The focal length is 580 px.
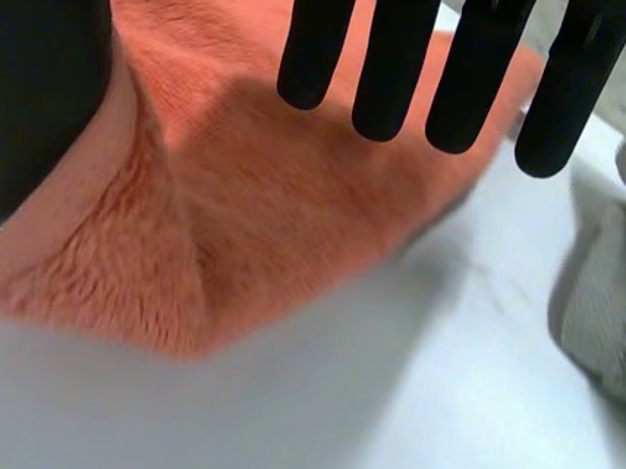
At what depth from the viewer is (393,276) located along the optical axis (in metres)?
0.190

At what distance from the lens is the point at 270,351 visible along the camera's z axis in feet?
0.516

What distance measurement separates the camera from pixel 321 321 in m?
0.169

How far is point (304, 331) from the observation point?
6.48 inches

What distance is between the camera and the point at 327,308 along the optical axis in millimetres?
172
